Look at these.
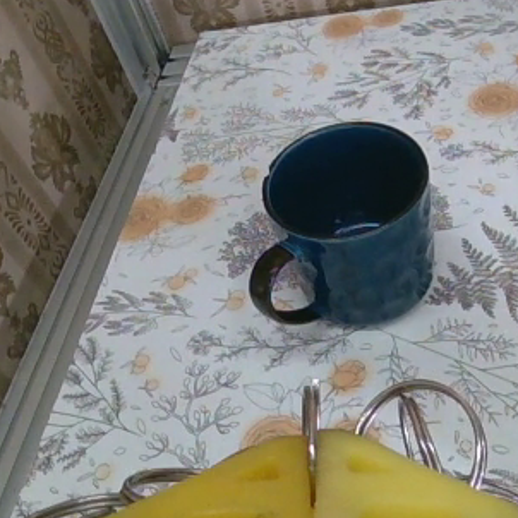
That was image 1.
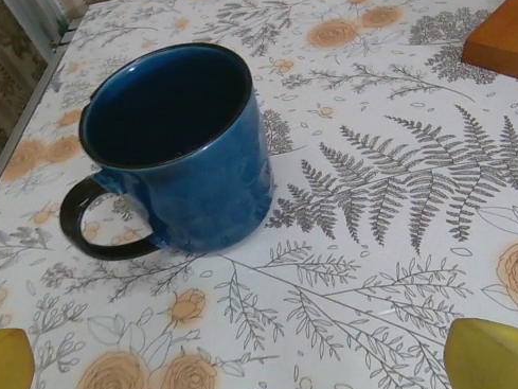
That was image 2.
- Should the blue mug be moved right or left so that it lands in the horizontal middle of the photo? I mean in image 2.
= right
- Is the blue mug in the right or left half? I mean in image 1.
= right
